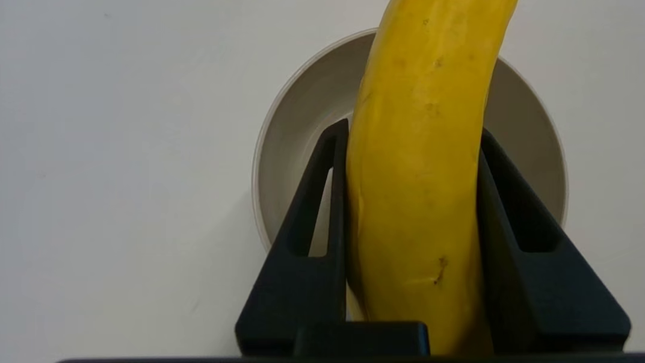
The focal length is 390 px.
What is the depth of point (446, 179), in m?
0.082
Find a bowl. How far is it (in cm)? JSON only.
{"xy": [317, 94], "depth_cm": 17.3}
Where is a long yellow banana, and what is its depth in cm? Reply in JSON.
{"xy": [417, 126], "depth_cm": 8.1}
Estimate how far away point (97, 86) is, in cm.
19.1
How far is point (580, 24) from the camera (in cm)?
22.8
